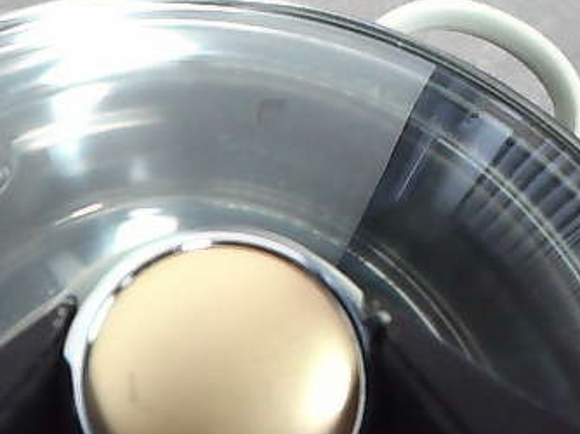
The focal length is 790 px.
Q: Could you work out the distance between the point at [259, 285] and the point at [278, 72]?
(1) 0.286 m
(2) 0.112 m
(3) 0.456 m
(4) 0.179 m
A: 2
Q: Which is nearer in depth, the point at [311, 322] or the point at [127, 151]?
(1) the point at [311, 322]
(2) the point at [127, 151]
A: 1
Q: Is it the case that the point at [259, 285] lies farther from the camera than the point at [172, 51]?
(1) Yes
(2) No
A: 2
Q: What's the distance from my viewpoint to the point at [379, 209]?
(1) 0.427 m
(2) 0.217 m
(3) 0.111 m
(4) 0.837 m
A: 2
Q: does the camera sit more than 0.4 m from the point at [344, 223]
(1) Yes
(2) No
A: 2
